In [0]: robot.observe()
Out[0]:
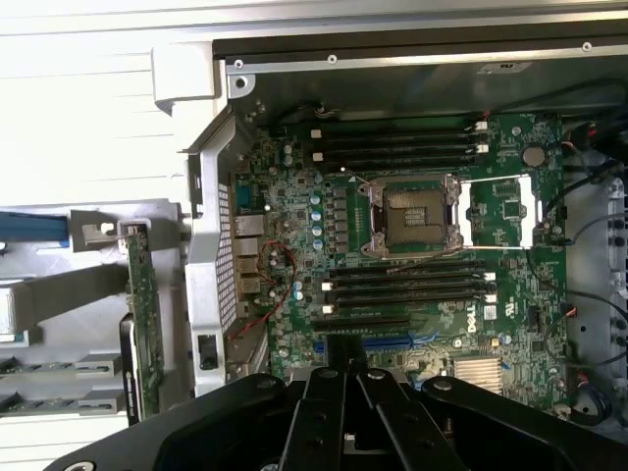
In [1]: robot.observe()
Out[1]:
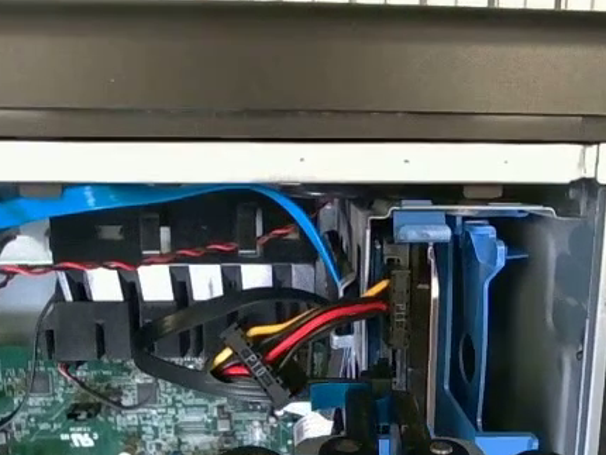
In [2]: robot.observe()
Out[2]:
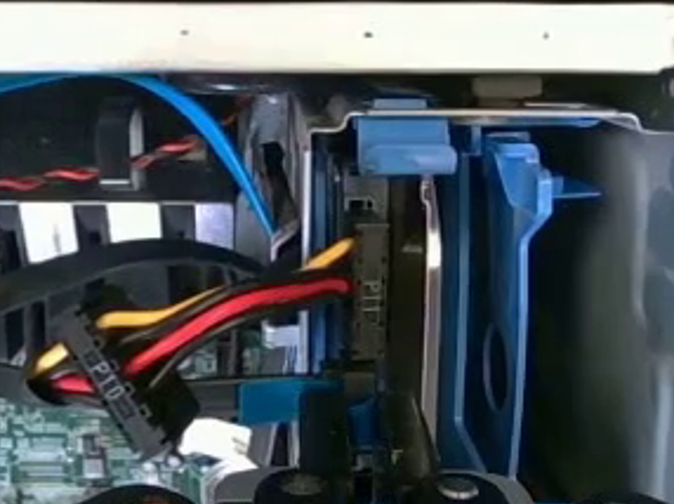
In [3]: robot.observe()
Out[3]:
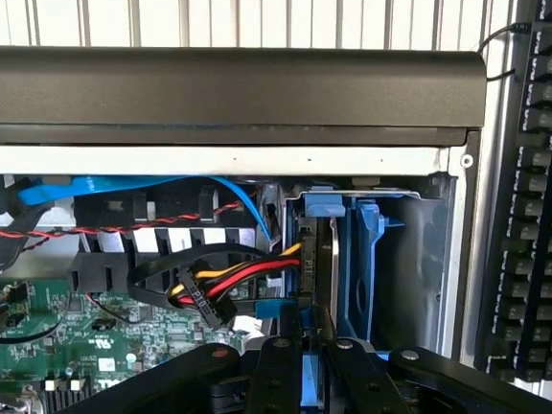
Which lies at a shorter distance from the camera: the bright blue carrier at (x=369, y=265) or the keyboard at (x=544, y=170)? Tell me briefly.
The bright blue carrier is the nearer one.
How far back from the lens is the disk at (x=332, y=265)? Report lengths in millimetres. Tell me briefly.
Maybe 174 mm.
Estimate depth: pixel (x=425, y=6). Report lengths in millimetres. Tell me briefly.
Looks like 304 mm.
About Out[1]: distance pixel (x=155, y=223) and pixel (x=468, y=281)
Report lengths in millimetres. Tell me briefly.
The distance is about 121 mm.
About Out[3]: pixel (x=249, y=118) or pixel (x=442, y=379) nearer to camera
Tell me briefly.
Pixel (x=442, y=379), I think.
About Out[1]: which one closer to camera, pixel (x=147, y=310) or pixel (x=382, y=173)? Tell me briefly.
Pixel (x=382, y=173), I think.
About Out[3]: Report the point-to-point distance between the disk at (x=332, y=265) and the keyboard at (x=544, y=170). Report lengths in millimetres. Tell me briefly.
Best guess: 220 mm.
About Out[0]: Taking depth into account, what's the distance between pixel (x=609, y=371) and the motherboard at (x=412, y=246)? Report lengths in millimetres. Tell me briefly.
Looks like 220 mm.
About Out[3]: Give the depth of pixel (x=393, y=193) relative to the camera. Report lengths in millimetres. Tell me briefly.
Roughly 163 mm from the viewpoint.
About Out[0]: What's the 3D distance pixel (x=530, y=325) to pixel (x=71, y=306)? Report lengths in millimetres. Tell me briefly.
Around 405 mm.
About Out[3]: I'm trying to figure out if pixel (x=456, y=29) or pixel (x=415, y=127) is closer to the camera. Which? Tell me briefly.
Should be pixel (x=415, y=127).
